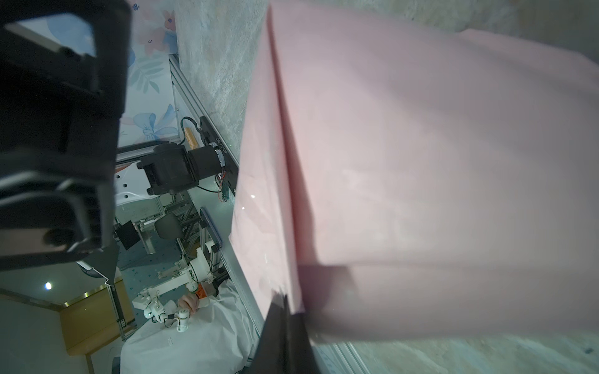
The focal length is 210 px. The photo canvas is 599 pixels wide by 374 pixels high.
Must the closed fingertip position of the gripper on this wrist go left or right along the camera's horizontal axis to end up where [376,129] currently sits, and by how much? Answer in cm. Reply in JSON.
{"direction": "right", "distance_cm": 2.2}

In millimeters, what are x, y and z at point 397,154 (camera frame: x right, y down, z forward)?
(25, -7, 46)

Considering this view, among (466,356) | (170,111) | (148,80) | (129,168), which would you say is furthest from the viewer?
(170,111)

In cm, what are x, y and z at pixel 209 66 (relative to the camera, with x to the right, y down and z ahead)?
(-13.7, -20.9, 38.8)

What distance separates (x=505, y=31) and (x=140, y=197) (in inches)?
18.07

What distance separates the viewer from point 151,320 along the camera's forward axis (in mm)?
882

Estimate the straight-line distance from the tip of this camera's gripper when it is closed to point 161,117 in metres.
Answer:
0.746

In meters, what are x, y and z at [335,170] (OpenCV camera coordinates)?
(0.013, -0.004, 0.053)

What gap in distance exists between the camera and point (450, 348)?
18.5 cm

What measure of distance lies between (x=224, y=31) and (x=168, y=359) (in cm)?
105.0

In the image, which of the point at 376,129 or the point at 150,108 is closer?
the point at 376,129

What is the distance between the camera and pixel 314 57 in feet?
0.172

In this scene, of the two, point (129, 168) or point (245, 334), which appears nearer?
point (129, 168)

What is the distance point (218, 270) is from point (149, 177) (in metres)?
0.741

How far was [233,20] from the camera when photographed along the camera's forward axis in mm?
284

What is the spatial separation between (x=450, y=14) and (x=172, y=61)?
2.037ft

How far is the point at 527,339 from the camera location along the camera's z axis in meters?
0.139

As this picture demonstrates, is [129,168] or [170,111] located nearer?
[129,168]

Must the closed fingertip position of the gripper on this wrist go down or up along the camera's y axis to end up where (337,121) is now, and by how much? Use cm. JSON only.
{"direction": "up", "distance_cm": 6.5}

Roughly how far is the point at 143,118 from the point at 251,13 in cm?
55.2

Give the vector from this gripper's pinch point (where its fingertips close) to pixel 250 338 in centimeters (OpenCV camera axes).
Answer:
(-14.6, 57.2, 82.9)

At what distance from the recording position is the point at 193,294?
1012mm

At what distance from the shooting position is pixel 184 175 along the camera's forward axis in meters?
0.405

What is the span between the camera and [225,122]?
0.408m

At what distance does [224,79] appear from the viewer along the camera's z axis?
1.176 ft

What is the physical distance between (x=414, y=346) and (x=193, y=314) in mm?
968

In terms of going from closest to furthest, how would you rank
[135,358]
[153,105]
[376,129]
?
[376,129], [153,105], [135,358]
